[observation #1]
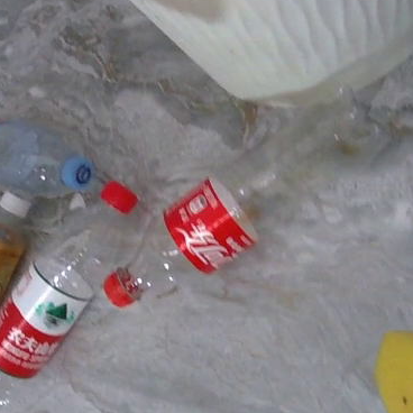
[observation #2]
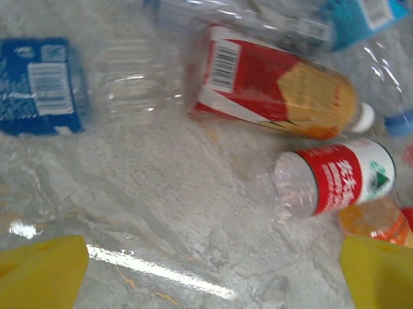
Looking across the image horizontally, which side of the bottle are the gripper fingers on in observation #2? left
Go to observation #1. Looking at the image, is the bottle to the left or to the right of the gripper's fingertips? left
